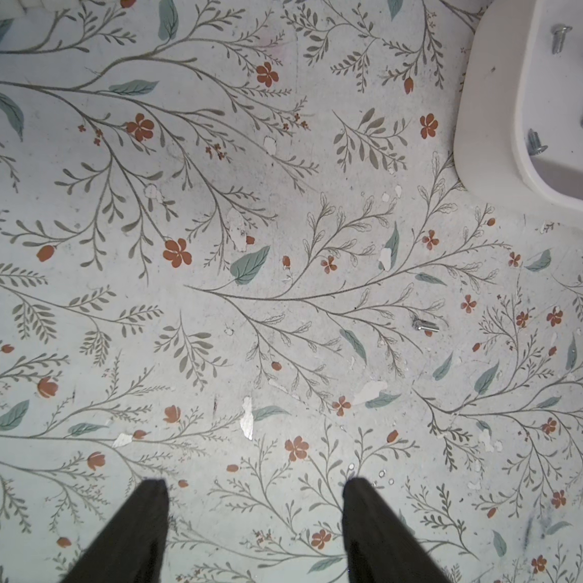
the small silver screw located at [560, 28] L/R: Right.
estimated depth of the small silver screw located at [560, 28]: 257mm.
